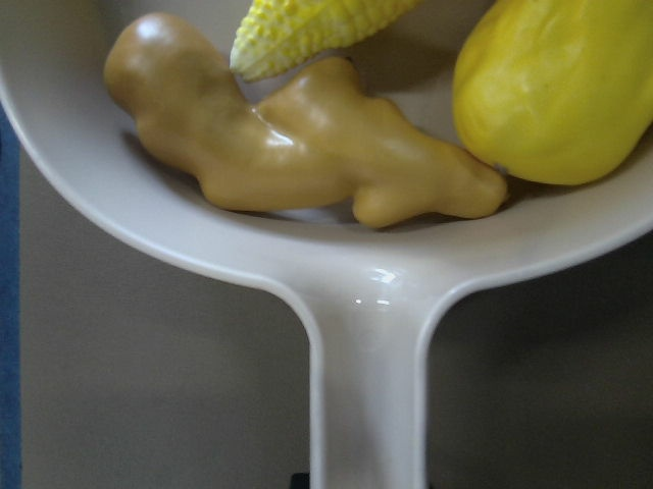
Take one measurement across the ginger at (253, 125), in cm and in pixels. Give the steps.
Real size ≈ 12.3 cm
Endpoints: (109, 89), (505, 190)
Apparent size = sqrt((505 - 109)^2 + (190 - 89)^2) = 409 px
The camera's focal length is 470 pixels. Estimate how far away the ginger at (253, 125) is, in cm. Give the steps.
Distance from the camera = focal length * real size / apparent size = 470 * 12.3 / 409 = 14.1 cm
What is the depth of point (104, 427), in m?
0.199
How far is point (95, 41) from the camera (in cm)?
16.2
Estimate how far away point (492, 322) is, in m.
0.183
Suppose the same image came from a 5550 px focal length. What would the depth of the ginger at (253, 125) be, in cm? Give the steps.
Distance from the camera = focal length * real size / apparent size = 5550 * 12.3 / 409 = 166.9 cm
